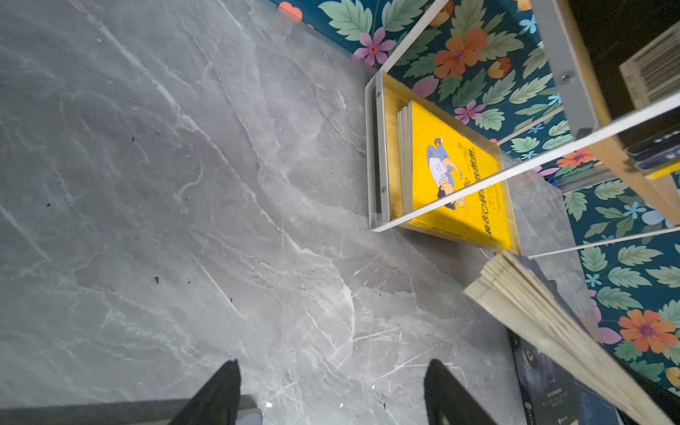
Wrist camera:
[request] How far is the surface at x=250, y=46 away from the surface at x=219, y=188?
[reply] Around 16.8 cm.
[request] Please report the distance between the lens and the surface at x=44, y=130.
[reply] That's 17.9 cm.
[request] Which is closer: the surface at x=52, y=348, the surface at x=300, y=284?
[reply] The closer one is the surface at x=52, y=348.
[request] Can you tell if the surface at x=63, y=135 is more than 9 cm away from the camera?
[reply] Yes.
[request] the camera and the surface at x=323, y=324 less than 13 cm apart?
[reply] No.
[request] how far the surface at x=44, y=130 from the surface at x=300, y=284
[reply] The distance is about 21.3 cm.
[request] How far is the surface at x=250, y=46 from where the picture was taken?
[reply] The depth is 30.0 cm.
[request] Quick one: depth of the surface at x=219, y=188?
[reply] Estimated at 23.3 cm.
